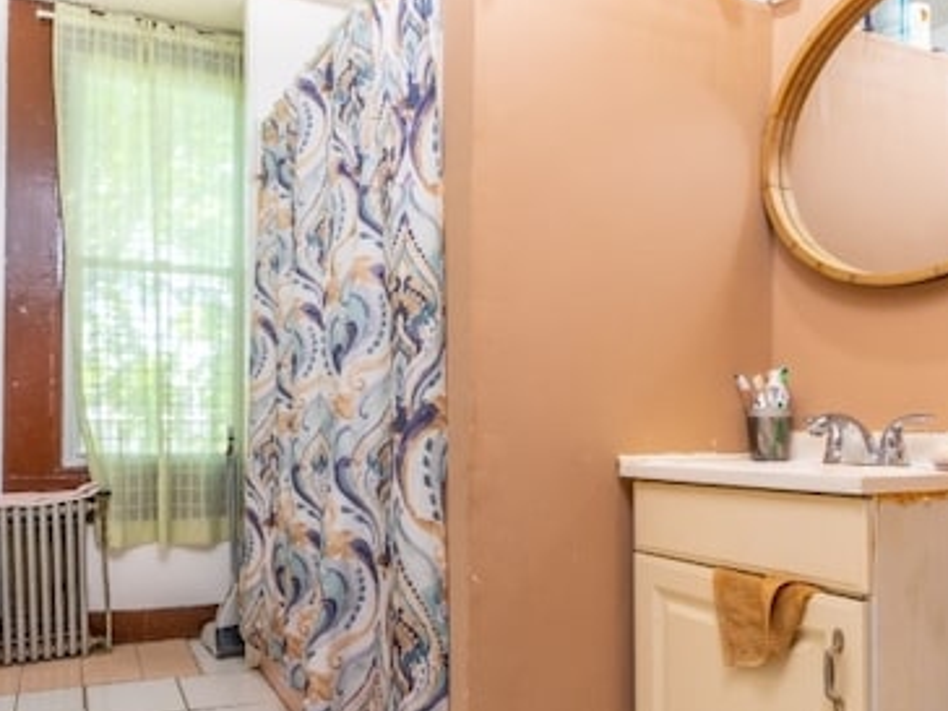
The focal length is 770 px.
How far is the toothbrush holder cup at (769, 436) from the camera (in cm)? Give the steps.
Edges: (769, 413), (769, 461)
Actual size ≈ 9.7 cm
Size in pixels = 461 − 413 = 48 px
Depth = focal length × actual size / size in pixels = 770 × 9.7 / 48 = 155.6 cm
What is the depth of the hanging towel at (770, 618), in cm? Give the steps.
Edges: (712, 589), (816, 589)
Actual size ≈ 16.5 cm
Size in pixels = 816 − 712 = 104 px
Depth = focal length × actual size / size in pixels = 770 × 16.5 / 104 = 122.2 cm
